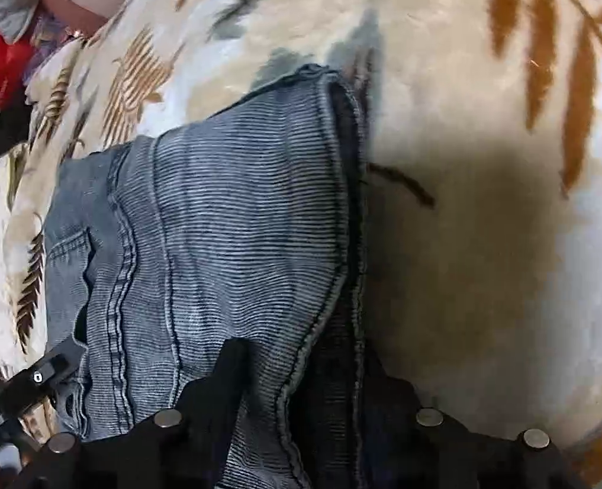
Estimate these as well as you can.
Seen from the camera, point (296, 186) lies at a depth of 10 centimeters.
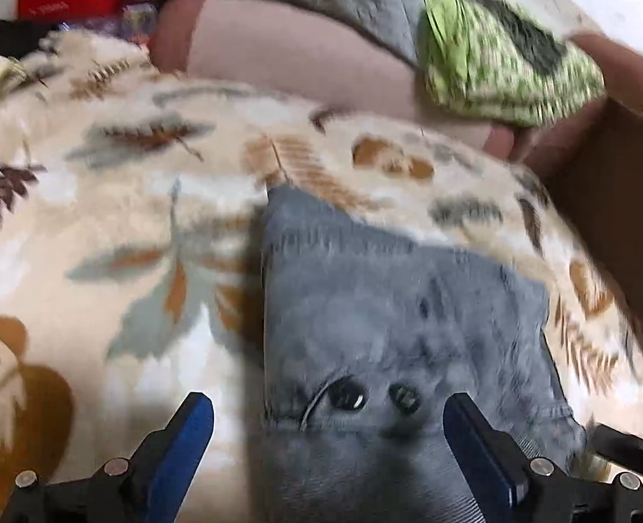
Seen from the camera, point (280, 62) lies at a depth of 54 centimeters.
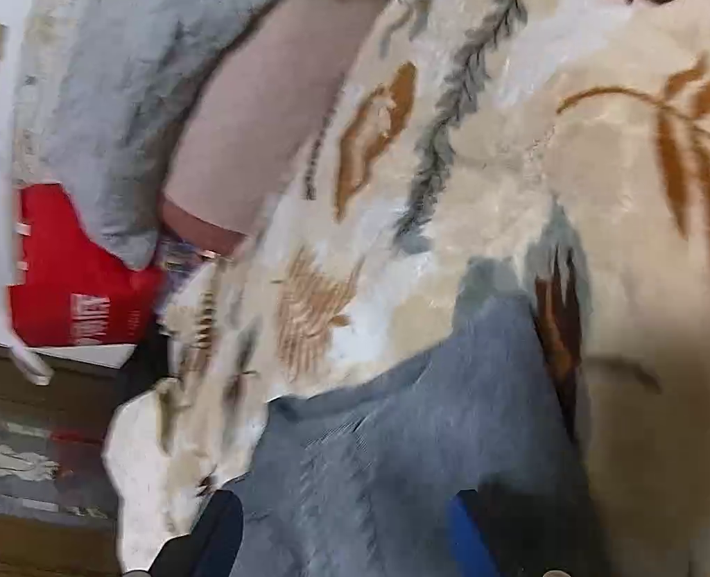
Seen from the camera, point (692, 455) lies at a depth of 9 centimeters.
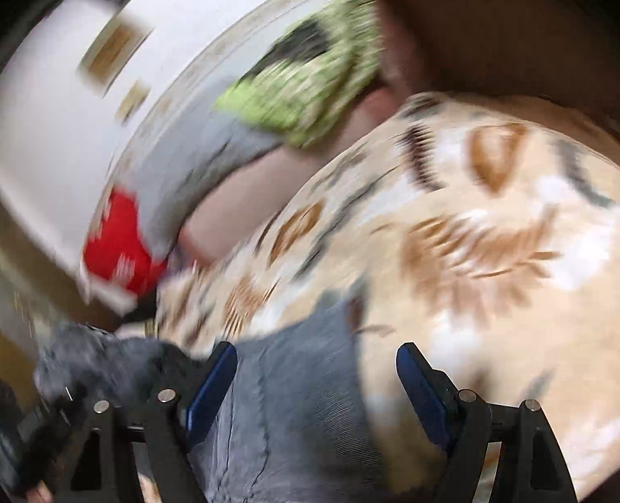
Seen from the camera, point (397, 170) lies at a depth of 36 centimeters.
